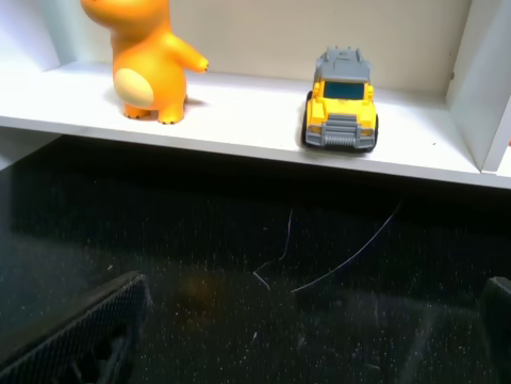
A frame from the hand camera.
Q: Relative position in the image: is the yellow truck at (x=340, y=124) right or left of the orange toy at (x=153, y=54)?
A: Right.
Q: Quick one: the yellow truck at (x=340, y=124) wider than 3.7 cm? Answer yes or no.
A: Yes.
Q: Picture-wise, does getting the orange toy at (x=153, y=54) to the yellow truck at (x=340, y=124) require moving it down or up?
A: Down.
